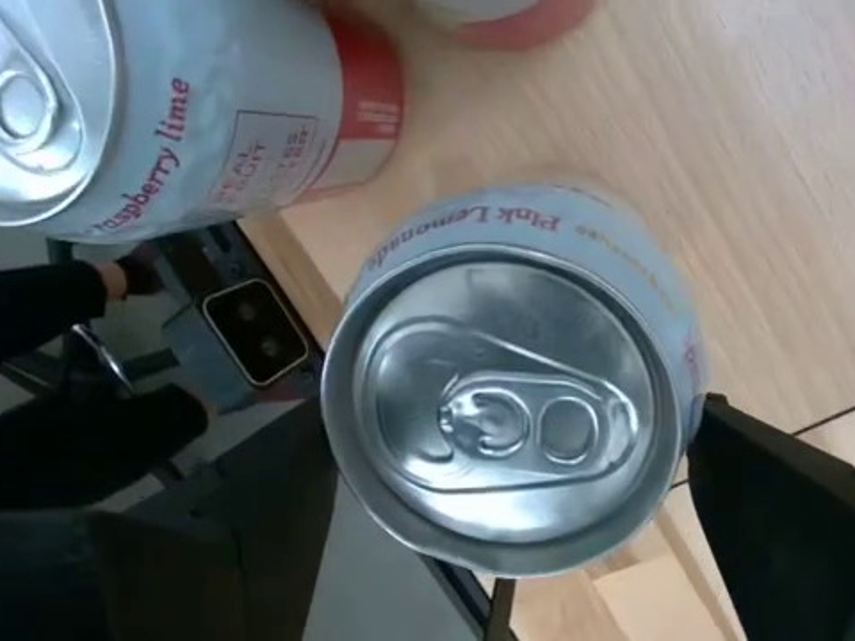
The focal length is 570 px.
Measured against the white-and-pink can located at (503, 419) and the raspberry-lime can located at (50, 107), the gripper tips sit closer to the white-and-pink can.
